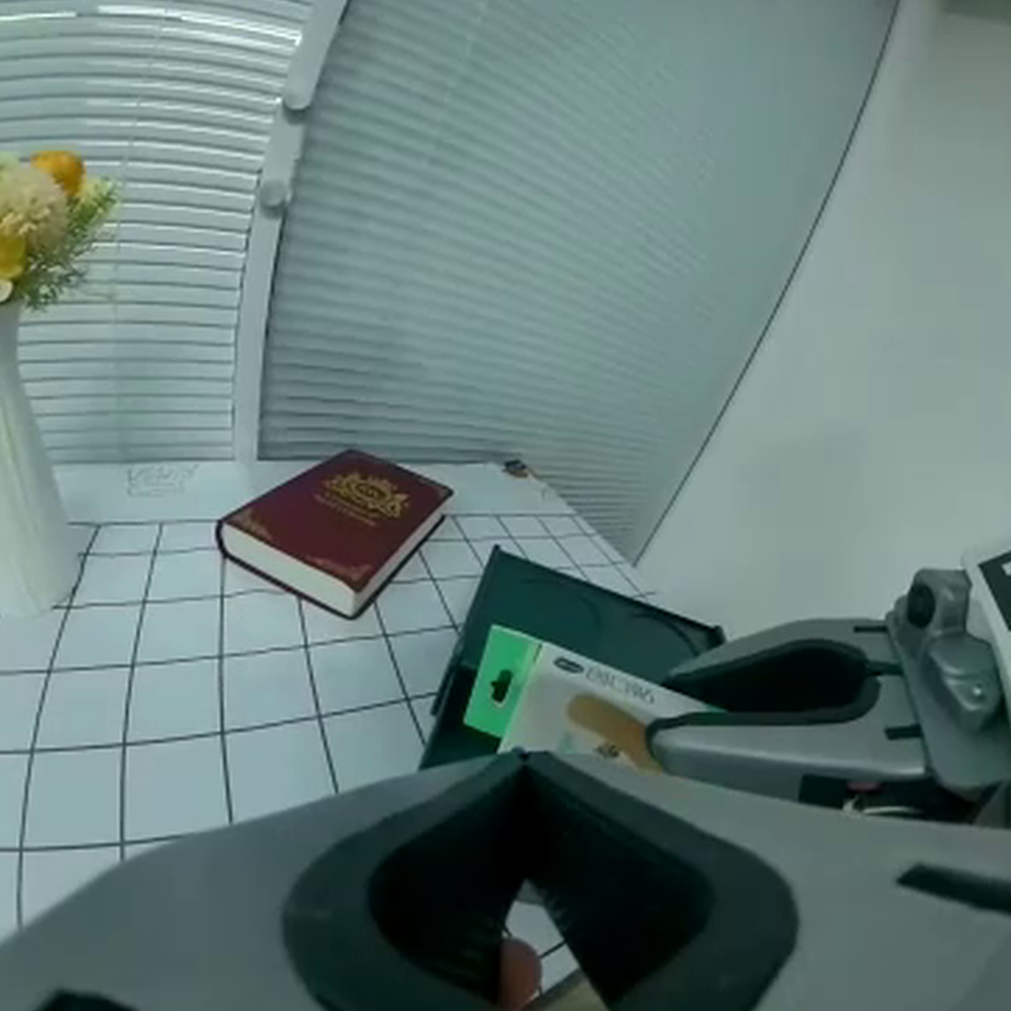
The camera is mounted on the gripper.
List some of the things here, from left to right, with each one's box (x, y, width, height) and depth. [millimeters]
dark red book: [218, 450, 234, 167], 376 mm
black box: [422, 547, 304, 221], 362 mm

